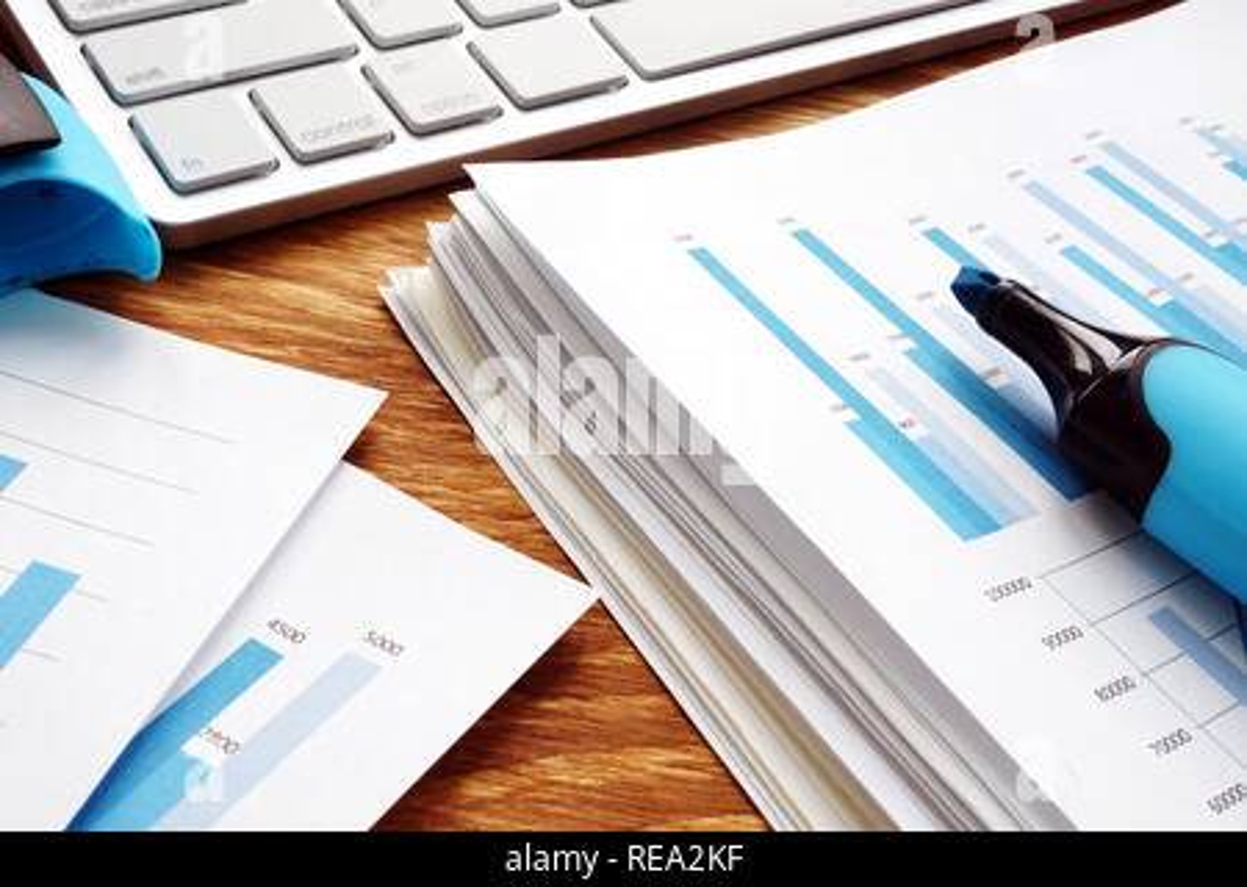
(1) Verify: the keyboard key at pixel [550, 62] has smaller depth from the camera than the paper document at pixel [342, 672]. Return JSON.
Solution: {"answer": false}
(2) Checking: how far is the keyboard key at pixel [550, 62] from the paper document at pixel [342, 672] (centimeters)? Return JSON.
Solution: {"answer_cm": 11.7}
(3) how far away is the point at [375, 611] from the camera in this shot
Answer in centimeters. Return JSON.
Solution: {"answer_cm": 24.1}
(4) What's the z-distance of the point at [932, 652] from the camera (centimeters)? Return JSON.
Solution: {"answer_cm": 23.1}
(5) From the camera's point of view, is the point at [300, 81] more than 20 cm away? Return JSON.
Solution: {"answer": true}
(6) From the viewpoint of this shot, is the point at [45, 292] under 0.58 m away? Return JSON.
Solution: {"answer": true}
